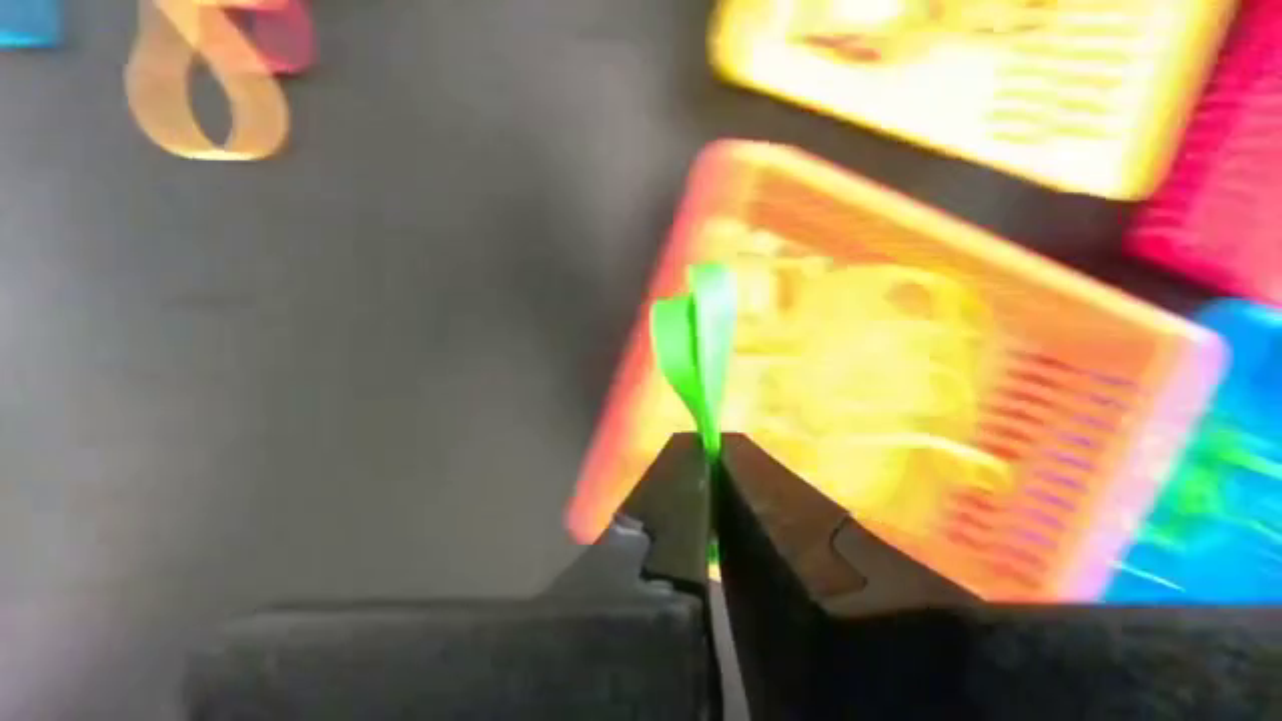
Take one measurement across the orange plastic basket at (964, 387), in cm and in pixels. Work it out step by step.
Physical size ≈ 16.6 cm
Edge pixels: (659, 270), (1156, 489)
Size in pixels = √((1156 - 659)² + (489 - 270)²) = 543 px
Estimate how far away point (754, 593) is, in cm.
7.8
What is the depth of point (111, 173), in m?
0.189
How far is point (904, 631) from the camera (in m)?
0.043
